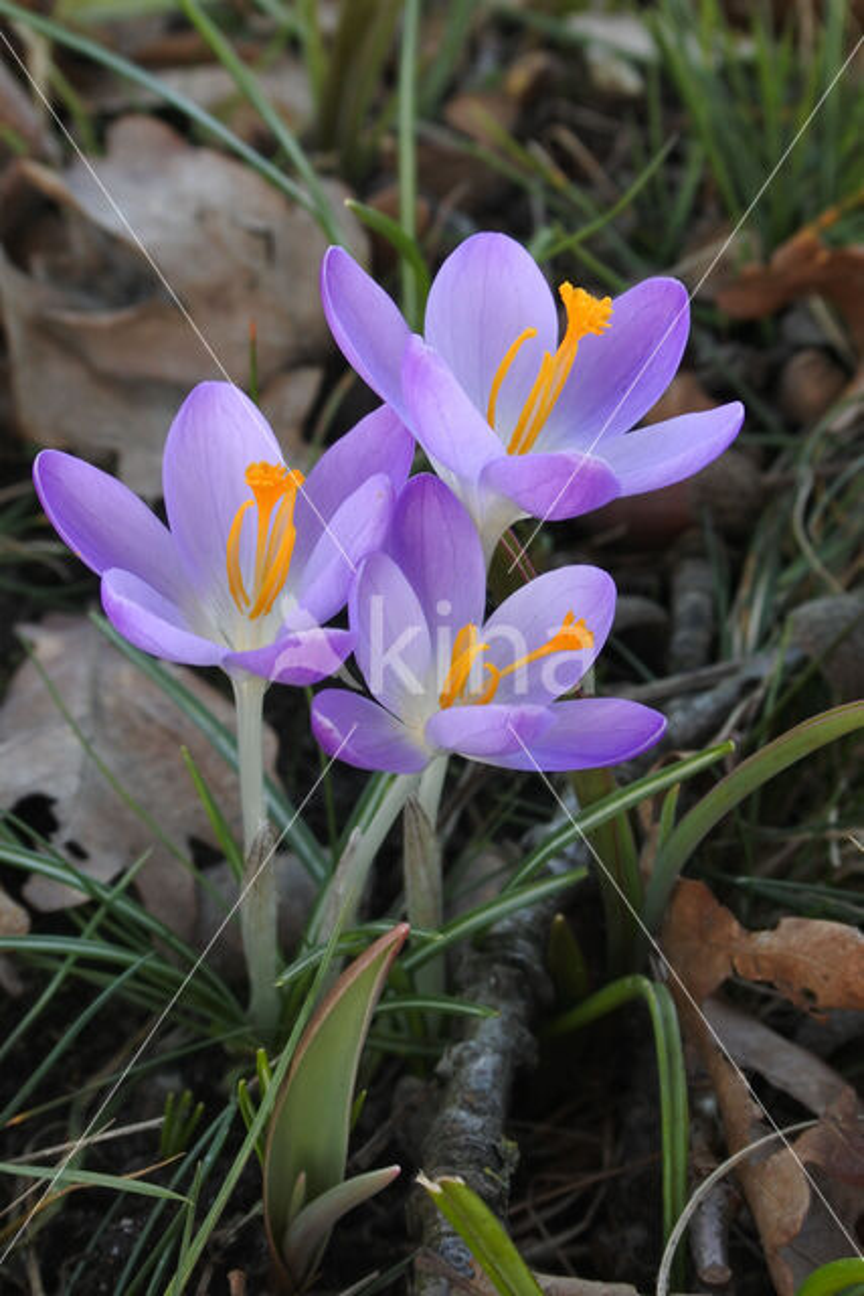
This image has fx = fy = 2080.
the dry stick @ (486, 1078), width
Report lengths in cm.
1.0

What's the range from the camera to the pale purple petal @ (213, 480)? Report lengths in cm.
26.7

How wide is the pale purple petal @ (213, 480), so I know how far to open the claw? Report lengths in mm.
15

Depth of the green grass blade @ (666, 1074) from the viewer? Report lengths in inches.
10.6

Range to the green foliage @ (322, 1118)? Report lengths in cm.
26.1

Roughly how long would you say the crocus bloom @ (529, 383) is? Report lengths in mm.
55

